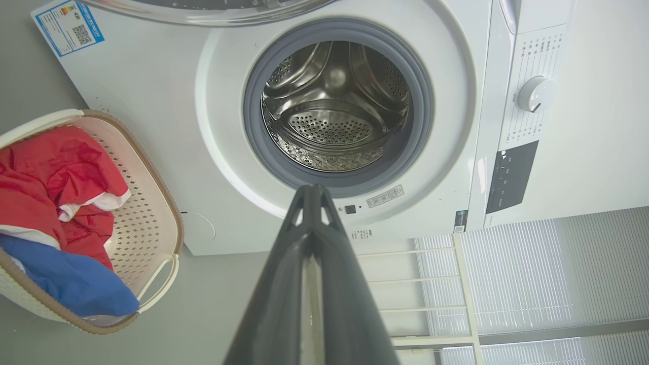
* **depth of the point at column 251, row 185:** 55.0cm
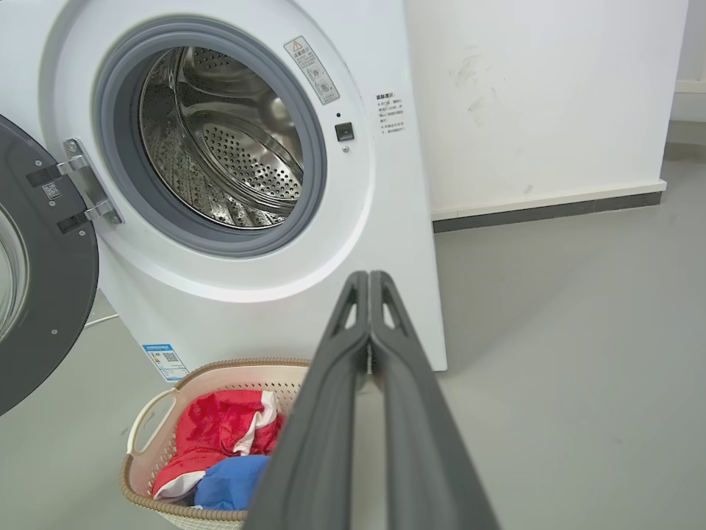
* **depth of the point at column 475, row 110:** 97.4cm
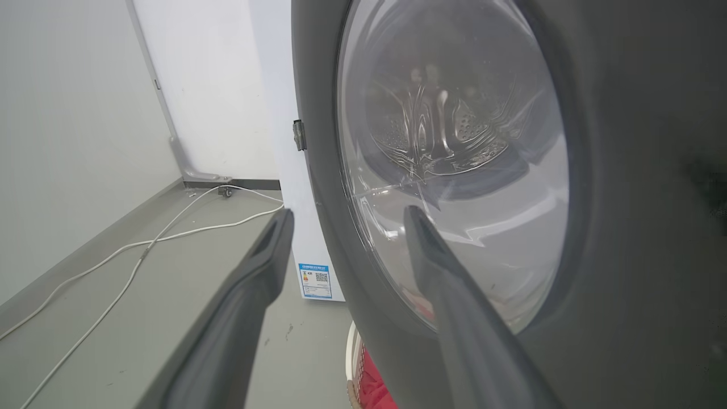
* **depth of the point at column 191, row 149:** 117.4cm
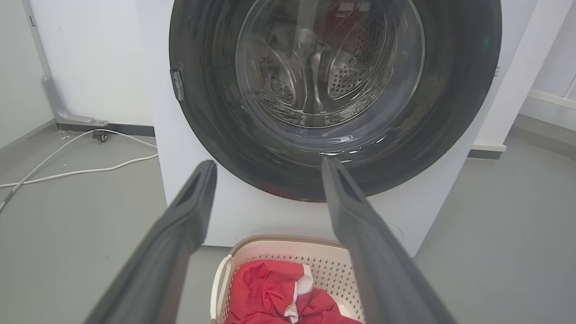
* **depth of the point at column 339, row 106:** 52.1cm
